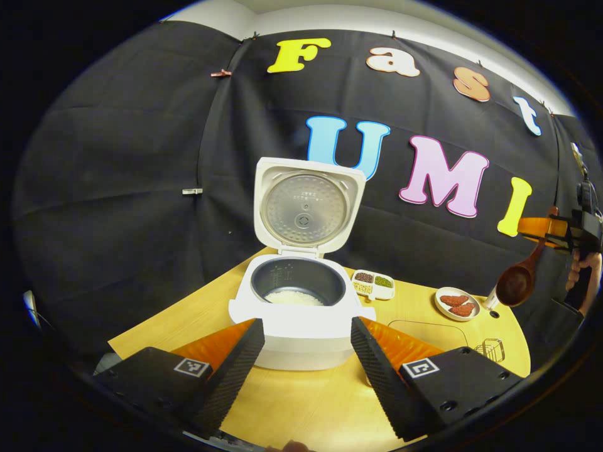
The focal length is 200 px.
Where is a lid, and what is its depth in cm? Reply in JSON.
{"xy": [308, 192], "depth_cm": 43.8}
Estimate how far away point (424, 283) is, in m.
0.735
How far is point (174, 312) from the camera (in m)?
0.396
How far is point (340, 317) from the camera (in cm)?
26.0
